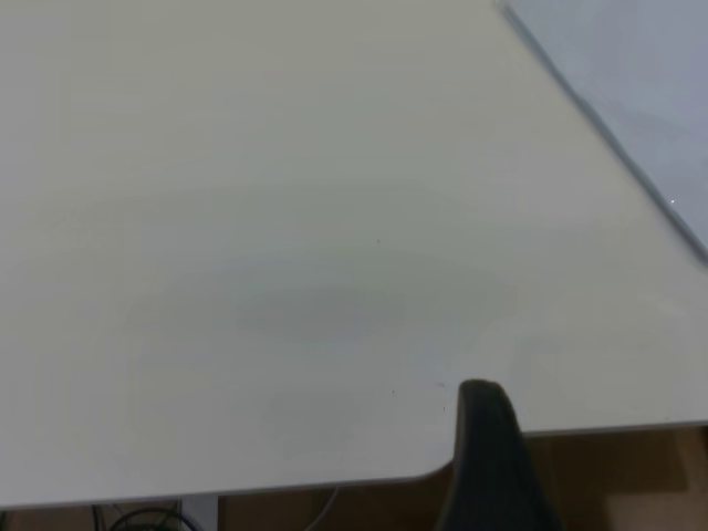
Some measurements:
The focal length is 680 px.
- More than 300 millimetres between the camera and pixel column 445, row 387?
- yes
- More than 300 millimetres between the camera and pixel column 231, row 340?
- yes
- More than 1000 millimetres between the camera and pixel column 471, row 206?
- no
